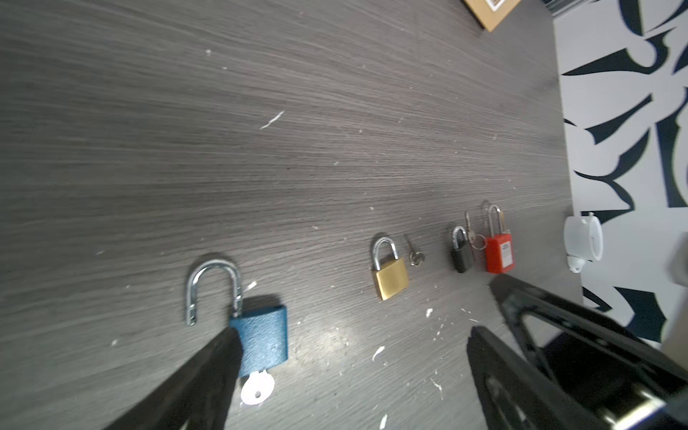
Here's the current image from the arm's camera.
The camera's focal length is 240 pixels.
(1) Would a robot that believes the silver key at (256,387) is further right than the black padlock at (461,256) in this view be mistaken?
Solution: yes
(2) If the black padlock at (461,256) is struck on the side facing toward the silver key at (256,387), which way does it get knocked from the camera's view, left or right?
Solution: right
(3) Looking from the camera, should the label 'the blue padlock at (264,335) is on the right of the red padlock at (501,253)' be rejected?
Solution: yes
(4) If every pixel's x is replaced by image width minus x, does the blue padlock at (264,335) then sit to the right or left of the red padlock at (501,253)?
Solution: right
(5) If a function returns true when its first argument is nearer the camera, does `check(the black padlock at (461,256), the blue padlock at (264,335))` return true?
Solution: no
(6) Which of the blue padlock at (264,335) or the black padlock at (461,256) could a straight wire from the camera reach only using the longer length?
Solution: the black padlock
